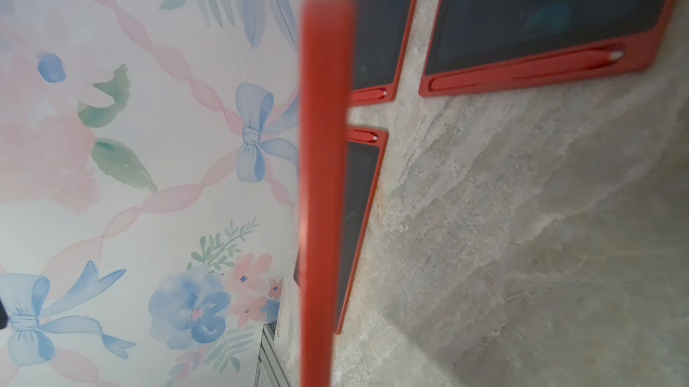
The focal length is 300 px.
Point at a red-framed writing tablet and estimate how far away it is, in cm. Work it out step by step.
Location: (526, 28)
Endpoints: (432, 33), (663, 33)
Size in the image = 663 - 432 = 231 px
Physical size ≈ 13.2 cm
Depth = focal length × physical size / size in the image = 300 × 13.2 / 231 = 17.1 cm
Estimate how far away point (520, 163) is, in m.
0.17
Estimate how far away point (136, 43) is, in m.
0.37
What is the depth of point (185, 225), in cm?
48.5
